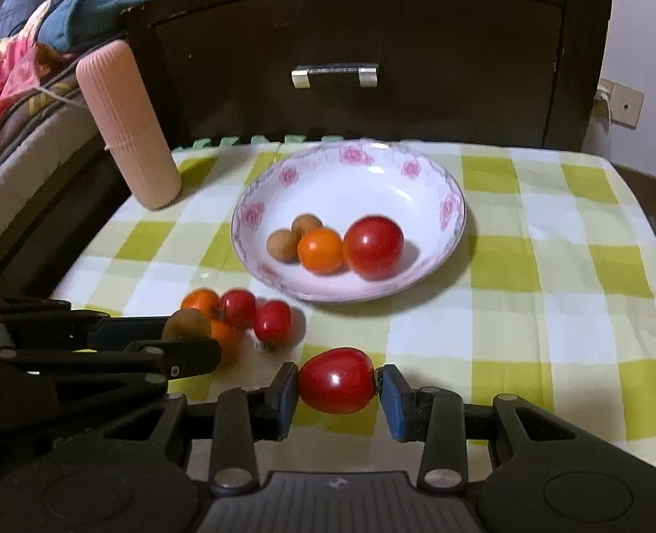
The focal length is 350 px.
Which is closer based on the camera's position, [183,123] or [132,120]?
[132,120]

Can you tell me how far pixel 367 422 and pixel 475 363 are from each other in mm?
78

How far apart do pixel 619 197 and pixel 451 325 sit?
0.242 m

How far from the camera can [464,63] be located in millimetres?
291

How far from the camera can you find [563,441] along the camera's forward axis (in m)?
0.057

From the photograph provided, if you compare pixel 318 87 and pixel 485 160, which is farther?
pixel 318 87

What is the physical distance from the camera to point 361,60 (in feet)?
1.059

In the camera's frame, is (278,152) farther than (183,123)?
No

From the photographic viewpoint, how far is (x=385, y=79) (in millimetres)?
332

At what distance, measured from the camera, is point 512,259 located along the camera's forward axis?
25.3cm

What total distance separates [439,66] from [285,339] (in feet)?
0.958

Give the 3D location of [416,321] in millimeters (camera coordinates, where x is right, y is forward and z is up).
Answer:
(60, 235, -37)

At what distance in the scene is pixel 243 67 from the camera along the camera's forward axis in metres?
0.358

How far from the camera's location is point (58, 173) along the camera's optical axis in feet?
1.051

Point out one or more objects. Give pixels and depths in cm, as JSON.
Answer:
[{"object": "checked counter", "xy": [550, 302], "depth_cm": 22.3}, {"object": "glossy red tomato", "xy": [337, 379], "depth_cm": 12.8}, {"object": "floral white bowl", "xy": [450, 239], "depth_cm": 23.8}]

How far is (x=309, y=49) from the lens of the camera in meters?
0.325

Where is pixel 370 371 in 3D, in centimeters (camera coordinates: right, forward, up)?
(1.6, 13.3, -4.0)

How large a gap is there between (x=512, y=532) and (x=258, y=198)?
29.8cm
